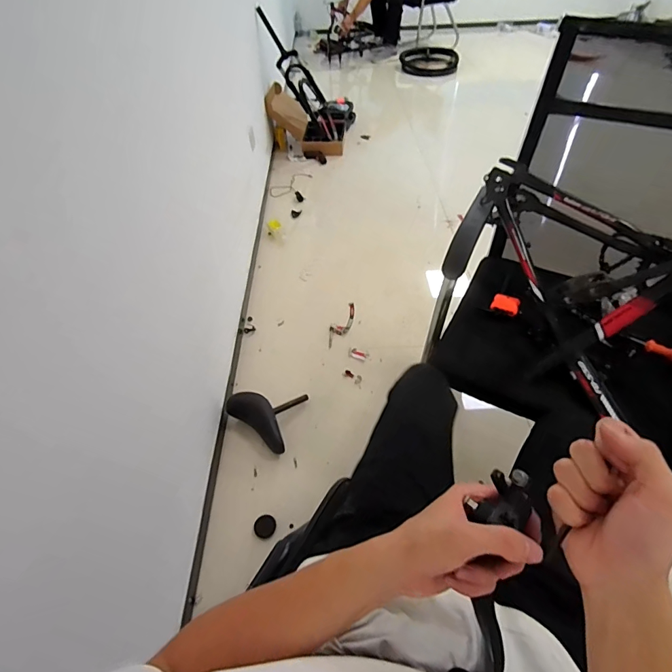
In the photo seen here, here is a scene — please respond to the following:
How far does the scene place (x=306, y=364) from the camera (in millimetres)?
1392

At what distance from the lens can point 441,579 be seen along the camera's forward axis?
1.113 feet

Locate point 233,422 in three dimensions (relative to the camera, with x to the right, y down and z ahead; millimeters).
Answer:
(-317, 263, 1273)

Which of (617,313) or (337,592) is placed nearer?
(337,592)

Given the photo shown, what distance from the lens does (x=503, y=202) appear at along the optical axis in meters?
0.814

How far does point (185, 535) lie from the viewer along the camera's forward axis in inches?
42.92

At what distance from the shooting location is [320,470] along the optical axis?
114.9 centimetres

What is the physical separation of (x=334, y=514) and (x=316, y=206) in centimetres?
174.3

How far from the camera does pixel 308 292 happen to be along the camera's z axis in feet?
5.387

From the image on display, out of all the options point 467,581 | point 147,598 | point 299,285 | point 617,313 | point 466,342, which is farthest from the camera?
point 299,285

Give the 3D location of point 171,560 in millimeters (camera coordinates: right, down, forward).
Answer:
(-421, 573, 1068)

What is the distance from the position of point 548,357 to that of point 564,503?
532 mm

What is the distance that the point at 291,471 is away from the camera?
1.158 meters

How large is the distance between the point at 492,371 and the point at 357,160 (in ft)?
6.312

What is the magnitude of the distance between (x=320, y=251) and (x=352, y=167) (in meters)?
0.809

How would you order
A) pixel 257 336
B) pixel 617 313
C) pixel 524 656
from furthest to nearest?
1. pixel 257 336
2. pixel 617 313
3. pixel 524 656

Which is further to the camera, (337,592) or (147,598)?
(147,598)

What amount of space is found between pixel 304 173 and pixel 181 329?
1.500m

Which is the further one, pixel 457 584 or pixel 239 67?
pixel 239 67

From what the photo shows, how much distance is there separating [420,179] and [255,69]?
1.052m

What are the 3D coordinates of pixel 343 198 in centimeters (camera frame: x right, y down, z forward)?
(3.8, -71.5, 209.6)

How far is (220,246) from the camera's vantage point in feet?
4.560

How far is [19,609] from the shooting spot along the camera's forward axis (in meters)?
0.915
